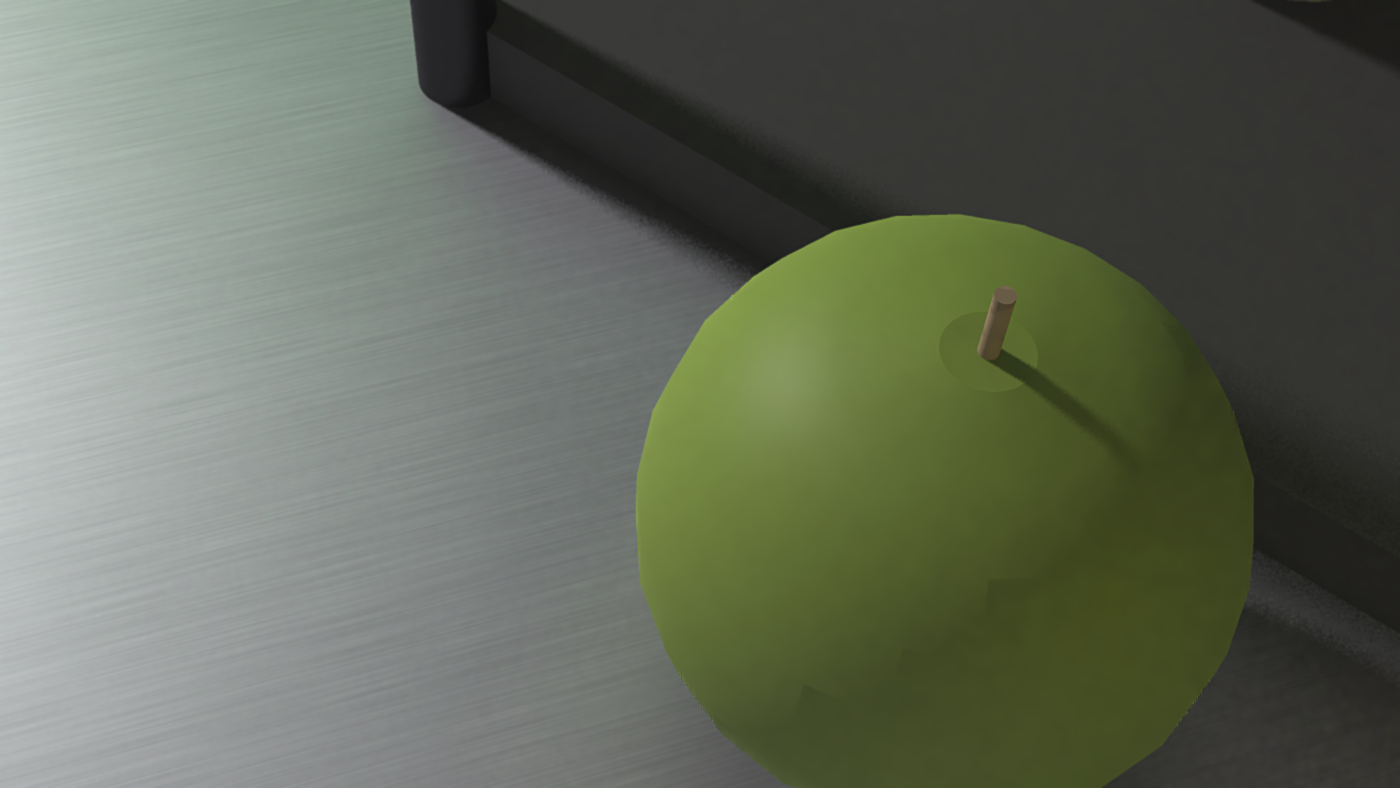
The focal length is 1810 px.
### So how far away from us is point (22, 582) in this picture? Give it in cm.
26.0cm.

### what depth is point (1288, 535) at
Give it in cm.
26.7cm.

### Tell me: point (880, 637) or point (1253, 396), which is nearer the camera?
Point (880, 637).

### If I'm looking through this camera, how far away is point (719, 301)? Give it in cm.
29.6cm.

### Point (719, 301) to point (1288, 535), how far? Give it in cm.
9.5cm.

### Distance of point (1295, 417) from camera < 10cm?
No.

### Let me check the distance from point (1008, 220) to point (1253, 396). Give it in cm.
4.7cm.

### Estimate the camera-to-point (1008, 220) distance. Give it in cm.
28.8cm.

